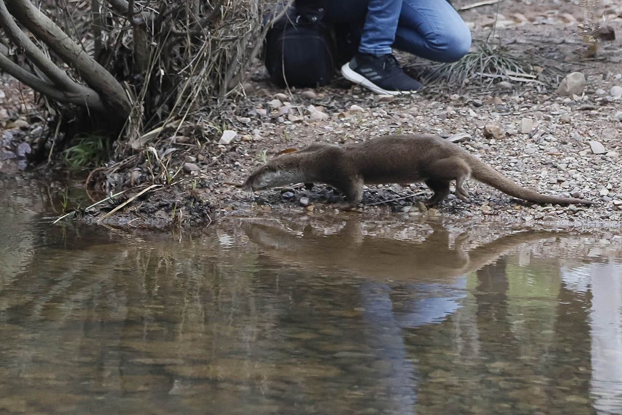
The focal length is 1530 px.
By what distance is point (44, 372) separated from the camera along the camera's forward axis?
387 centimetres

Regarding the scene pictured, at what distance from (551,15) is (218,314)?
11.7m

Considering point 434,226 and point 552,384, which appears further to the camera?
point 434,226

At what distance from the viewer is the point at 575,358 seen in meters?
4.22

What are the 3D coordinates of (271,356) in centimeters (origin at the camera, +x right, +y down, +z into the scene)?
(-11, 41, 420)

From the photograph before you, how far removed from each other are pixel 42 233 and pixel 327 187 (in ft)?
8.86

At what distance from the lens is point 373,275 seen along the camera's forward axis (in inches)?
233

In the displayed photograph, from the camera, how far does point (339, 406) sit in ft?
11.9

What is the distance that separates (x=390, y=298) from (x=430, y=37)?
660 cm

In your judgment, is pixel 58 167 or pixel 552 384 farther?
pixel 58 167

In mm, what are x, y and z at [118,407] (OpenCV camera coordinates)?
(-444, 462, 3539)

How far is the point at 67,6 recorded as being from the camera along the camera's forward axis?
30.4 ft

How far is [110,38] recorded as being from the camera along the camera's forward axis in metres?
9.93

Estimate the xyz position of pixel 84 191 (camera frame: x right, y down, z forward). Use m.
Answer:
(-1.41, -0.10, 9.52)

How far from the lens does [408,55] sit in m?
13.4

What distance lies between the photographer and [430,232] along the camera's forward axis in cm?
767

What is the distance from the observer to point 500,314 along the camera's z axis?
4980 millimetres

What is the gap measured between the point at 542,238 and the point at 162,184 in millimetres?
2347

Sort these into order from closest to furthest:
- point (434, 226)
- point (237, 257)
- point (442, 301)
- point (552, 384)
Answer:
point (552, 384) → point (442, 301) → point (237, 257) → point (434, 226)

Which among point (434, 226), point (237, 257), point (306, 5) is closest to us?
point (237, 257)

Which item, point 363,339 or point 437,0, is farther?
point 437,0

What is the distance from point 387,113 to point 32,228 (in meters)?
3.83

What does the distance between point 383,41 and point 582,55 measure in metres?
2.05
